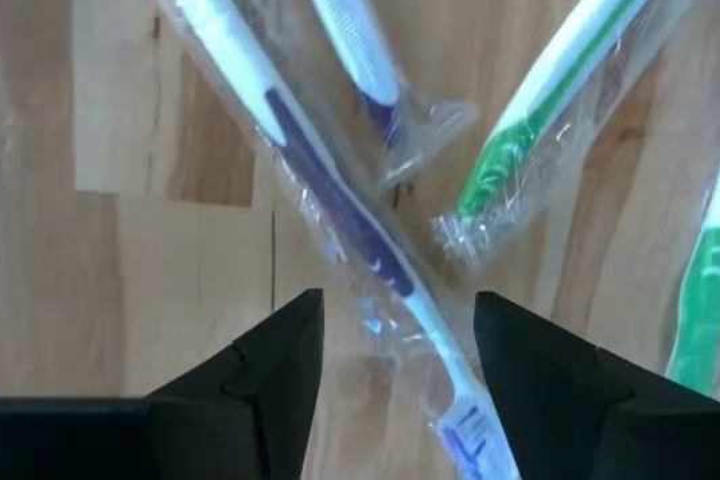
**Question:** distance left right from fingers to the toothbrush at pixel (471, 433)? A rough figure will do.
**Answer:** 1 inch to the right.

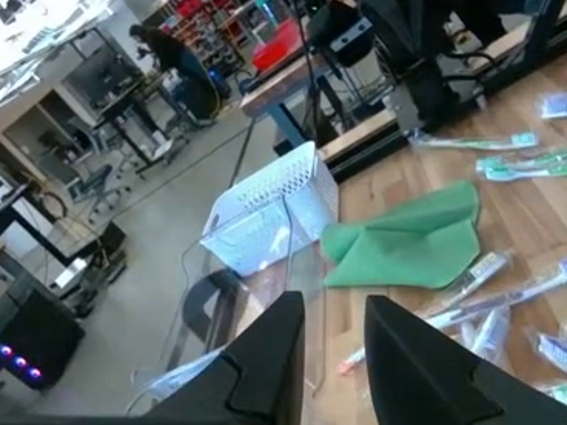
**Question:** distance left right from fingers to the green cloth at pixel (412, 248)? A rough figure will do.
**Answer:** 5 inches to the right.

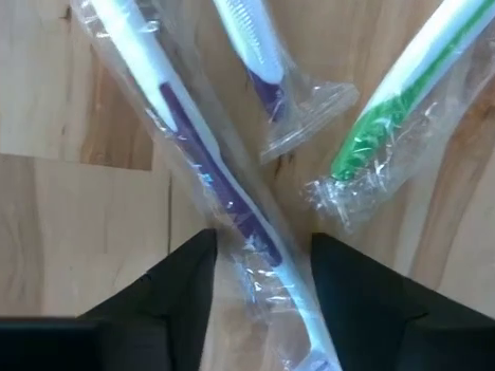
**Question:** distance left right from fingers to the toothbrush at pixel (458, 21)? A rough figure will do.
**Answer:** 2 inches to the right.

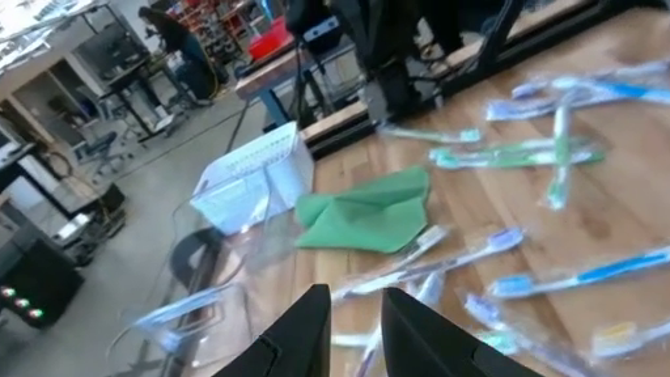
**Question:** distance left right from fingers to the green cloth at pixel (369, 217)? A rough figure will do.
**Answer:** 2 inches to the right.

